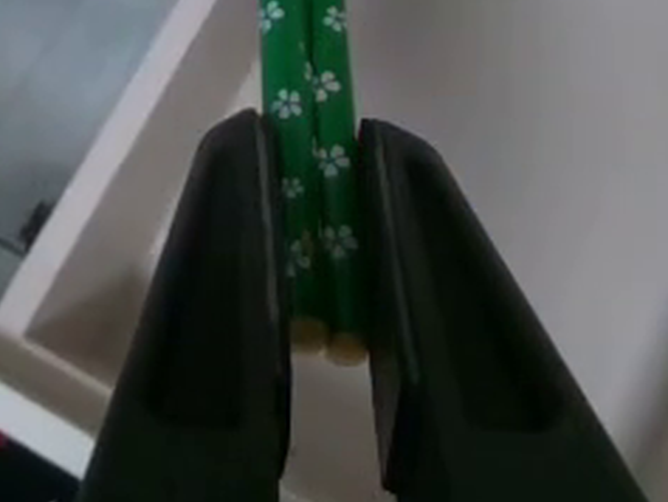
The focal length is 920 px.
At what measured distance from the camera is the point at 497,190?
0.58 meters

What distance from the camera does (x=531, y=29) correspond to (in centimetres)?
59.7

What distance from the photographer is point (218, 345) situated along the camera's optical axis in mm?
93

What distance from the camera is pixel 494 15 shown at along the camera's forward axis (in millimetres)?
599

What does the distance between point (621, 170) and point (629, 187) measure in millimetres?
11

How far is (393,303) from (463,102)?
50.4cm

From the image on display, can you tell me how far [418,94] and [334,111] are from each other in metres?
0.47

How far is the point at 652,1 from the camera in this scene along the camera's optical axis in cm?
59.7

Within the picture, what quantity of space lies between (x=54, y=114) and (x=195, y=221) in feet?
3.08

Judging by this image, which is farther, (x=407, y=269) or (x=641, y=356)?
(x=641, y=356)

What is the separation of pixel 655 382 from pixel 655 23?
22.3 centimetres

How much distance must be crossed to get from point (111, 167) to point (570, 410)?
38.3 centimetres

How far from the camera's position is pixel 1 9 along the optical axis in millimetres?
999

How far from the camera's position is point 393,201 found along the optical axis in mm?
119

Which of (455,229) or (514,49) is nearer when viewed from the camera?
(455,229)

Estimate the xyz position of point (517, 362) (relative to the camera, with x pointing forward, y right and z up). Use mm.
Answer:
(100, 19, -11)

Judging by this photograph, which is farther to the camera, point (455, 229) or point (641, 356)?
point (641, 356)

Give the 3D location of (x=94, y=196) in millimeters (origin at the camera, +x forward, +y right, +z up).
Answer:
(444, -118, 27)

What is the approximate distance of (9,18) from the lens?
3.275ft

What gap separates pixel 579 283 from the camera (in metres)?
0.58

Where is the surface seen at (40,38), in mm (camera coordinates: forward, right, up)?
(996, -329, 238)
